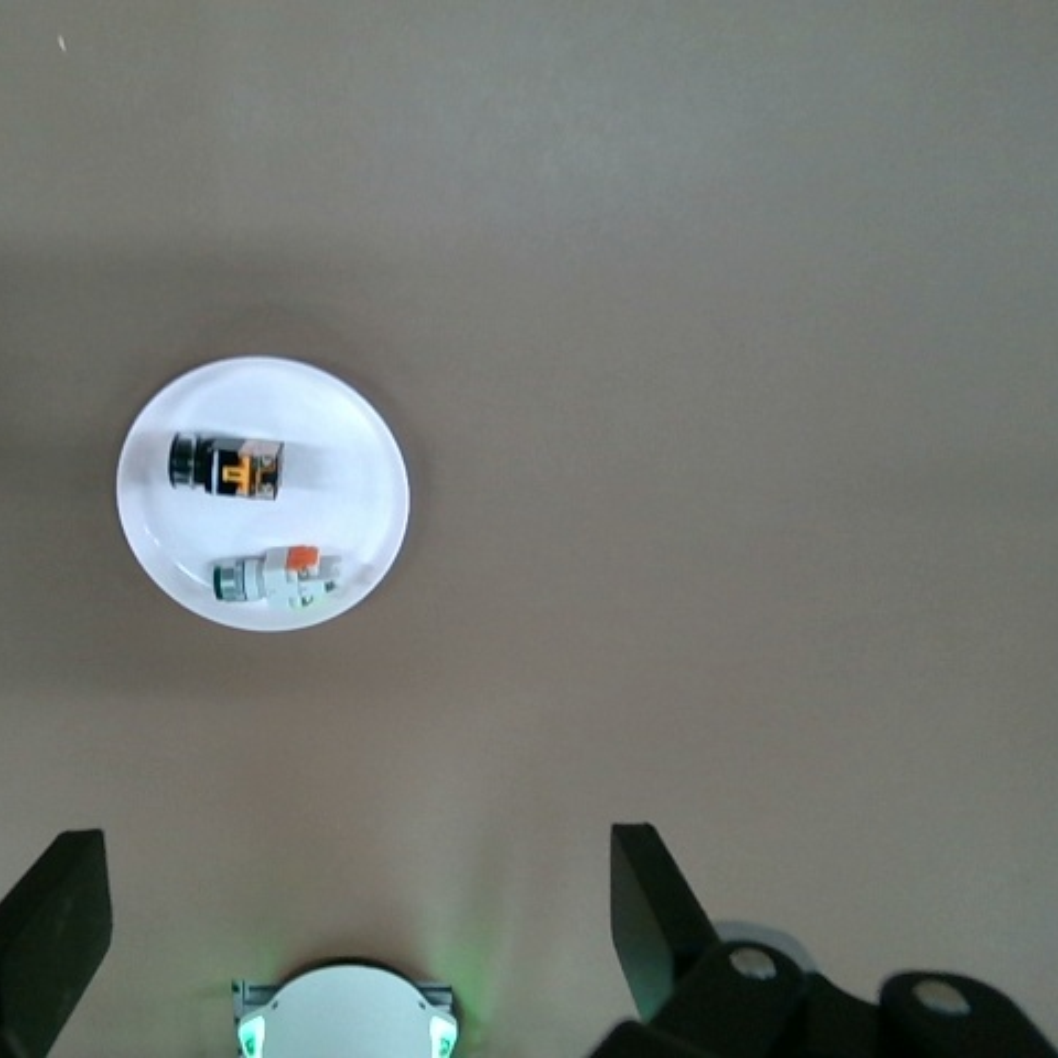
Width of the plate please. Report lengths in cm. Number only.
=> 18.4
